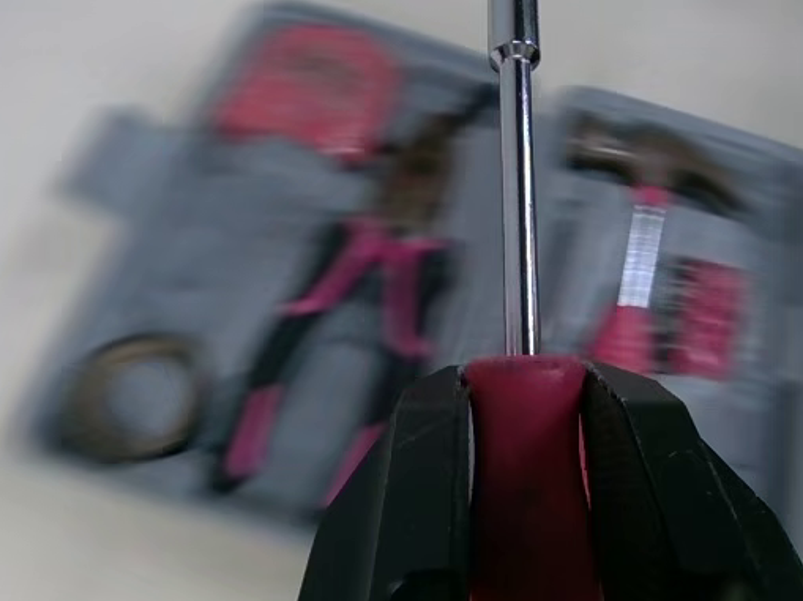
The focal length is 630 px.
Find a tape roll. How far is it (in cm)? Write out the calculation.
Position in the image: (92, 428)
Opposite edges: (65, 397), (202, 397)
Apparent size = 202 - 65 = 137 px
True size ≈ 4.1 cm
Distance = focal length · true size / apparent size = 630 · 4.1 / 137 = 18.9 cm
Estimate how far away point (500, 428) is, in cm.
8.4
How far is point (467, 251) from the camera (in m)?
0.221
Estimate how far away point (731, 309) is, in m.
0.225
